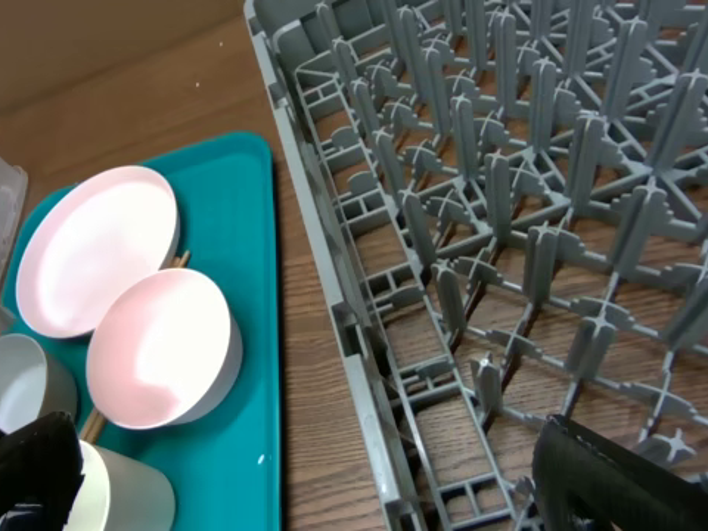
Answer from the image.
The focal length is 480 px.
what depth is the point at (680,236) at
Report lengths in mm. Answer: 316 mm
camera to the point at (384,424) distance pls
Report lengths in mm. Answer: 225 mm
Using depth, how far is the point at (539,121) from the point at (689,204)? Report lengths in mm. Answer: 103 mm
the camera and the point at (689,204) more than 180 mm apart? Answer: yes
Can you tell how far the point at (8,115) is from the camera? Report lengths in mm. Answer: 649 mm
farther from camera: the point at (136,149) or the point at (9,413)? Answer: the point at (136,149)
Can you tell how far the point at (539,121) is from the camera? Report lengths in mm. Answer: 339 mm
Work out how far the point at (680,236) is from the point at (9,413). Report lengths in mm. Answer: 528 mm
